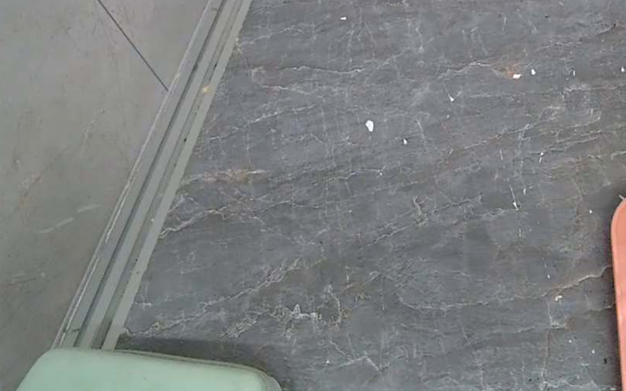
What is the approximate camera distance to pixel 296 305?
0.38 metres

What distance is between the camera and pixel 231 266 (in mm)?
409

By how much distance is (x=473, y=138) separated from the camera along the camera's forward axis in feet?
1.30

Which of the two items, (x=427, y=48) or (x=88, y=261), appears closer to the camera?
(x=427, y=48)

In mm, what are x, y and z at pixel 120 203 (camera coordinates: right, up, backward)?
(-167, -4, -518)

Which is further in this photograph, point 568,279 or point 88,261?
point 88,261

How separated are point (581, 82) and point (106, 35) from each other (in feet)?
1.33

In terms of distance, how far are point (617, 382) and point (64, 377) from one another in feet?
1.12

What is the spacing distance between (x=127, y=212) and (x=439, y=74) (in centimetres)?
30.1

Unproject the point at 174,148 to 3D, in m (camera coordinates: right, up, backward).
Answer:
(-0.114, 0.040, -0.483)

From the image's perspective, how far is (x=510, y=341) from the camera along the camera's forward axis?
0.33 metres

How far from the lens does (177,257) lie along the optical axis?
0.42 metres

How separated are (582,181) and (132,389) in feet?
1.06

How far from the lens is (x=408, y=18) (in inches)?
18.35

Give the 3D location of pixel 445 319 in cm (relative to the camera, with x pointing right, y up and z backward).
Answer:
(9.1, -7.7, -34.4)

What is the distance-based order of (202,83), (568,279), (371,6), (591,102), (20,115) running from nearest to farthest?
(568,279)
(591,102)
(20,115)
(371,6)
(202,83)

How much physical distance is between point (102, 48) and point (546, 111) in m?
0.38

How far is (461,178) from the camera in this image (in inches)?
15.12

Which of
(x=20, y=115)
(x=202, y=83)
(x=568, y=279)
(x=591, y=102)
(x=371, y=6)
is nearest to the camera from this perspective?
(x=568, y=279)

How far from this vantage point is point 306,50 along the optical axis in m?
0.48

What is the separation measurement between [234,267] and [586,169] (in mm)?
270

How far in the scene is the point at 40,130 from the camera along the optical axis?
44.1 centimetres
